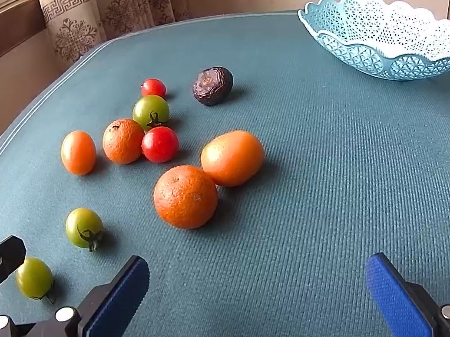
Question: Suppose the picture is rotated 270 degrees counterclockwise. Is the light blue lattice basket near (390, 41) then in the top or bottom half?
Answer: bottom

Question: Suppose the image is rotated 180 degrees. Which of the red tomato near (159, 145) or the orange fruit near (185, 196) would end up nearer the top edge?
Answer: the orange fruit

Question: To drop the light blue lattice basket near (390, 41) out of the shot soonest, which way should the camera pan, left or right?
Answer: left

